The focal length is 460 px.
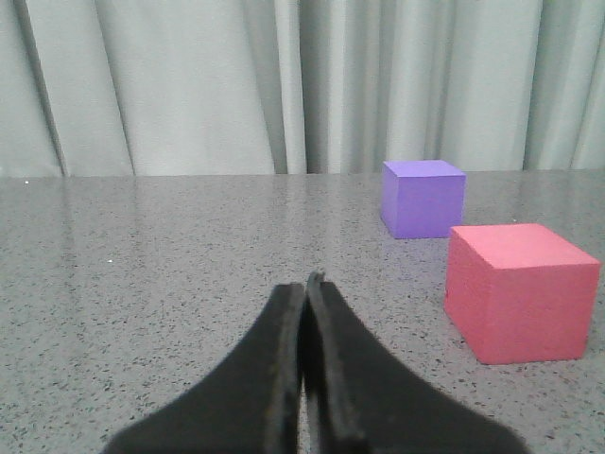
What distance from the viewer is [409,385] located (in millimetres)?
71

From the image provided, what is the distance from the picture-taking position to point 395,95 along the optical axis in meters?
0.641

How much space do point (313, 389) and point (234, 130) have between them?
0.570 m

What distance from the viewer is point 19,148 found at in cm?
61.9

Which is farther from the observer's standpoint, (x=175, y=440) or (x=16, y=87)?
(x=16, y=87)

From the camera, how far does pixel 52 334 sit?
0.955 ft

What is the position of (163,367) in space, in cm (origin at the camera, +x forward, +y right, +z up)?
(25.9, -7.8, -9.0)

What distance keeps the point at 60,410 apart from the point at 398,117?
53.5 cm

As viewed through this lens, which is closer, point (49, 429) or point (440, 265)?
point (49, 429)

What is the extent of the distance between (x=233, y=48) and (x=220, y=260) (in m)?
0.328

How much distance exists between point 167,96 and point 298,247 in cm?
32.9

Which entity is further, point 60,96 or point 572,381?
point 60,96

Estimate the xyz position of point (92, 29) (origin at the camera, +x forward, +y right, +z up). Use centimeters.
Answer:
(58.0, -26.2, 21.8)

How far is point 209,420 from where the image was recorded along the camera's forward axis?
61mm

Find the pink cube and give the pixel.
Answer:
(519, 292)

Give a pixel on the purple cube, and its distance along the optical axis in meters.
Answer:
(423, 196), 0.415 meters

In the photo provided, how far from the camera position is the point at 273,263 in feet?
1.256

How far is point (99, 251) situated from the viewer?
0.412 m

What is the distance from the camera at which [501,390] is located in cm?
23.7
